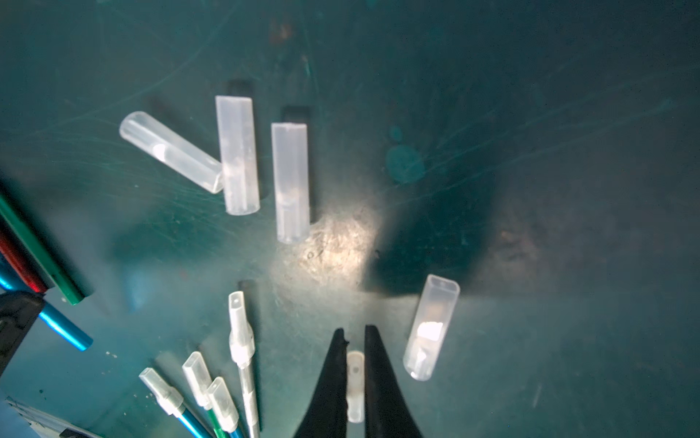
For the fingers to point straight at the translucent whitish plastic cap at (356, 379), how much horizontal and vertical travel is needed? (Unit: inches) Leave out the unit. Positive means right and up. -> (+0.1, -0.6)
